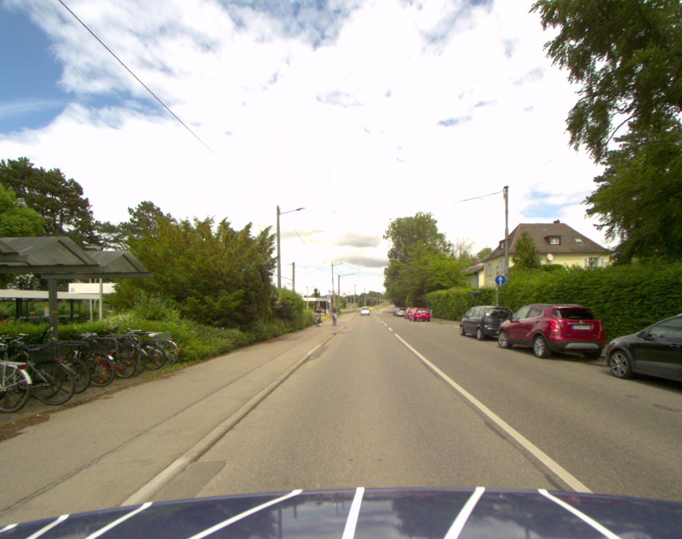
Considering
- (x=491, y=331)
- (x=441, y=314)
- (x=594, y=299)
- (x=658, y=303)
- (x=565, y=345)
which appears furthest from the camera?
(x=441, y=314)

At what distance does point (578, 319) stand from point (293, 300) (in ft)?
52.1

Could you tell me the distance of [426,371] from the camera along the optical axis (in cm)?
872

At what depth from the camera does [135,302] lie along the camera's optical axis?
13.2m

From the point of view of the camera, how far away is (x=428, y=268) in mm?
49663

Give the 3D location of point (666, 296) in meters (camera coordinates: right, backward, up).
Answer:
(9.72, -10.01, -0.79)

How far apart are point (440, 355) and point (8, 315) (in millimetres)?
25585

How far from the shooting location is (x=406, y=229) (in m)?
73.7

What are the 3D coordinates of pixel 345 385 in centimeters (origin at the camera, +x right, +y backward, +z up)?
(9, -742, -251)

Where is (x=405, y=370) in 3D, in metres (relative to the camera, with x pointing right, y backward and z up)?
(1.73, -9.10, -2.68)

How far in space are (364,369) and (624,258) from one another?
1727cm

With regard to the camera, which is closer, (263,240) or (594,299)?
(594,299)

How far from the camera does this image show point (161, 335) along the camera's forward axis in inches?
401

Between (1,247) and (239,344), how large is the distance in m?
8.21

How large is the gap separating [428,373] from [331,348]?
256 inches

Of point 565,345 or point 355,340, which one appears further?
point 355,340

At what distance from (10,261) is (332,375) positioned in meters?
6.18

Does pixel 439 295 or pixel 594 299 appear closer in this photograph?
pixel 594 299

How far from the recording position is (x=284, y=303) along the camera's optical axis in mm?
21082

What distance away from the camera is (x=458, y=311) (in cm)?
3376

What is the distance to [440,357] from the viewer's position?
11117 mm

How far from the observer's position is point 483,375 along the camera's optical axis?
8083mm

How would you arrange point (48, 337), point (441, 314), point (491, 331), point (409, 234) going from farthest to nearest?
point (409, 234) → point (441, 314) → point (491, 331) → point (48, 337)
